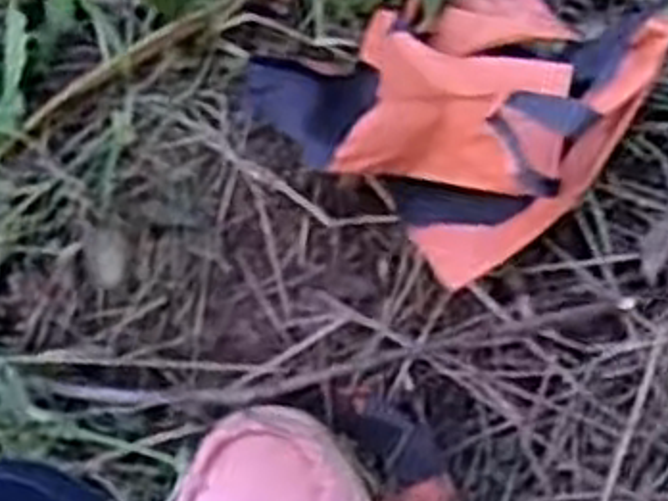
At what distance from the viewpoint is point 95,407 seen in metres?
0.62

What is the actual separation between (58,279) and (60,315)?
0.02m

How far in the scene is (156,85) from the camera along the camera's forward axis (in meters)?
0.66

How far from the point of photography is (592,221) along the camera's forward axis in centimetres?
60.1

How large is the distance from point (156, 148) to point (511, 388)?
0.681ft

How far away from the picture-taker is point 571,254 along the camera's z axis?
61.2cm

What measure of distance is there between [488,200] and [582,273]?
0.183 feet

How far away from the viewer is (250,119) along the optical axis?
2.097 ft

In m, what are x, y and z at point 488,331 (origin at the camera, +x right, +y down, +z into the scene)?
(0.073, 0.038, 0.611)

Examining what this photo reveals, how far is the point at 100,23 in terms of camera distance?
0.67 meters

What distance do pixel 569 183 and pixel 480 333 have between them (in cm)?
8.4

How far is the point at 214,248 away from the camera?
0.64 meters

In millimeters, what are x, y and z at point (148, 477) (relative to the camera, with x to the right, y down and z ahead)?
(-85, 105, 625)

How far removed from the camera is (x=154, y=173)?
64.5 centimetres

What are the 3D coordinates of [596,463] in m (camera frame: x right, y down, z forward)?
(0.122, 0.099, 0.601)

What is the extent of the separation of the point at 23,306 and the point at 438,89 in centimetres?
23.0

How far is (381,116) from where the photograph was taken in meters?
0.59
